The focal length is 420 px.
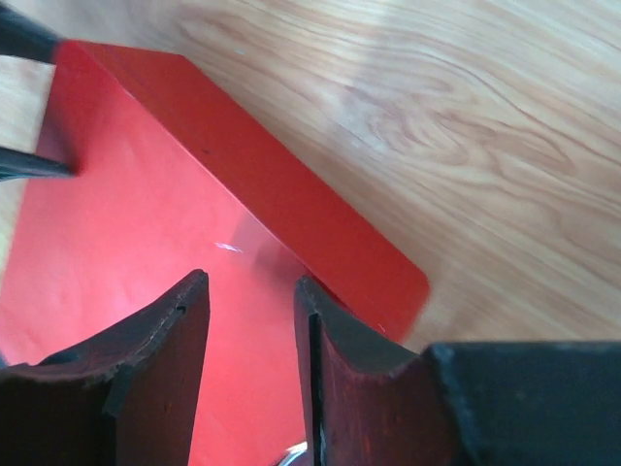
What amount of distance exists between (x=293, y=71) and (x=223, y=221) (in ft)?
0.30

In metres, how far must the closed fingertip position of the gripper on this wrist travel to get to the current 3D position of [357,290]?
0.04

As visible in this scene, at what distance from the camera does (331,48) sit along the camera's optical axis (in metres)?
0.19

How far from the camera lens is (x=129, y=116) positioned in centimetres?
17.1

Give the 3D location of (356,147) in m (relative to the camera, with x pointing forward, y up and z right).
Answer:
(0.200, 0.041, 0.021)

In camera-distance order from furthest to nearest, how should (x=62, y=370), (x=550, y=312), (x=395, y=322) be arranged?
(x=550, y=312) > (x=395, y=322) > (x=62, y=370)

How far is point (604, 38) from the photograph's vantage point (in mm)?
151

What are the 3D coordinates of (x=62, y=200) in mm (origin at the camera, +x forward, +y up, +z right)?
(208, 17, -131)

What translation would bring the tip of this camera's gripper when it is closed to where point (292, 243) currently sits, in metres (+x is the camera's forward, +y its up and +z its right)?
(0.006, 0.013, 0.014)

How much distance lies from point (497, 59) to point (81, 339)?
251mm

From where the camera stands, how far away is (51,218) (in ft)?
0.71

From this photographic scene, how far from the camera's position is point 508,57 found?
164 mm

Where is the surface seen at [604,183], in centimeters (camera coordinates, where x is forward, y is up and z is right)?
(16.1, 1.8, 10.6)

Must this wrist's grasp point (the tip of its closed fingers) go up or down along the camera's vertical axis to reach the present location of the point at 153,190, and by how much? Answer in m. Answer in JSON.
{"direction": "up", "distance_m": 0.036}

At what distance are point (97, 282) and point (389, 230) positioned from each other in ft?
0.50

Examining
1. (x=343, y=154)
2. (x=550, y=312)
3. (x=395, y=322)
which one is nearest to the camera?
(x=395, y=322)

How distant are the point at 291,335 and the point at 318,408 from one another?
0.07 m

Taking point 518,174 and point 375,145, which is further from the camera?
point 375,145

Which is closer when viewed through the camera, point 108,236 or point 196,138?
point 196,138

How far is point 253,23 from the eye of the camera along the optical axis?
0.21 m

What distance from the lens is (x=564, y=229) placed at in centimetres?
17.0

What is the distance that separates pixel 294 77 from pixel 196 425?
17.7 cm

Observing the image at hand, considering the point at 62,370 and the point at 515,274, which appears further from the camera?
the point at 515,274

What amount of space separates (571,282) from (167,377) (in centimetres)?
15.9

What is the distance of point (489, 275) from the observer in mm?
187

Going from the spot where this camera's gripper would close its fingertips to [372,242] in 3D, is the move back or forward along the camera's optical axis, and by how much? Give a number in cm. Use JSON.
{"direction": "forward", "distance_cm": 4.4}

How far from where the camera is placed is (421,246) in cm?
19.7
